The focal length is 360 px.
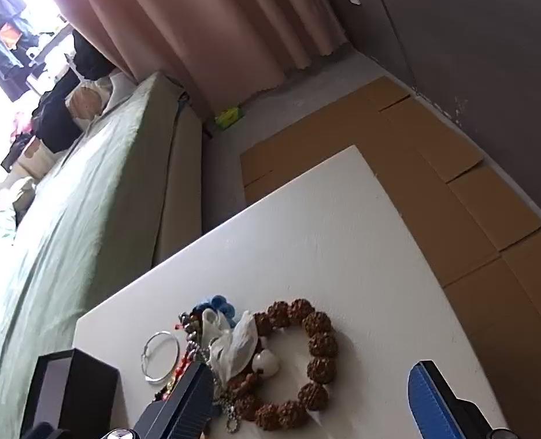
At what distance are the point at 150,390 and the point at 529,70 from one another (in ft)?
2.273

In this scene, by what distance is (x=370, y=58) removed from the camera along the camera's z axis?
1430 mm

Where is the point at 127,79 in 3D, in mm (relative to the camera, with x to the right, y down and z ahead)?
(-677, -678, 1499)

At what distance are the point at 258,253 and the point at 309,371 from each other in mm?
139

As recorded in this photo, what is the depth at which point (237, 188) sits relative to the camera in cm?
129.1

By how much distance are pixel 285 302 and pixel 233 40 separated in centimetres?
148.2

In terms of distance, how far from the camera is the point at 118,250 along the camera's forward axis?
25.52 inches

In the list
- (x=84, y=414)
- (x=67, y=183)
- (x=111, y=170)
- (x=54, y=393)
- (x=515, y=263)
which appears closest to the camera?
(x=84, y=414)

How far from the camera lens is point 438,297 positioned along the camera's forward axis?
0.200m

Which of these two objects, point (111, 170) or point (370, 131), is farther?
point (370, 131)

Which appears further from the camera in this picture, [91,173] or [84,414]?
[91,173]

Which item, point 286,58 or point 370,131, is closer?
point 370,131

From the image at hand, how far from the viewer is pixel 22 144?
1.708 m

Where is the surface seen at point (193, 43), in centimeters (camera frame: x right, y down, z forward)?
(-35.9, -80.8, 145.4)

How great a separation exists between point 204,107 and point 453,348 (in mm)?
1707

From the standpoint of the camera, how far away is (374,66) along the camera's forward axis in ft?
4.550

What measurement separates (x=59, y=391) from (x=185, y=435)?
1.237 ft

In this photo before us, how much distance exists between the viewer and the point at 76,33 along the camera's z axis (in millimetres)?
1391

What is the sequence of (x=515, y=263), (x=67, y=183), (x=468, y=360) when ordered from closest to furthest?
(x=468, y=360) → (x=515, y=263) → (x=67, y=183)

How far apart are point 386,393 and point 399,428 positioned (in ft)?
0.078

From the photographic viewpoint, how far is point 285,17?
4.643 feet

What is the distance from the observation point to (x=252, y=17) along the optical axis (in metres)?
1.404

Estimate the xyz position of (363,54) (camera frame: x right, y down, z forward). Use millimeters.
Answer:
(407, -785, 1494)
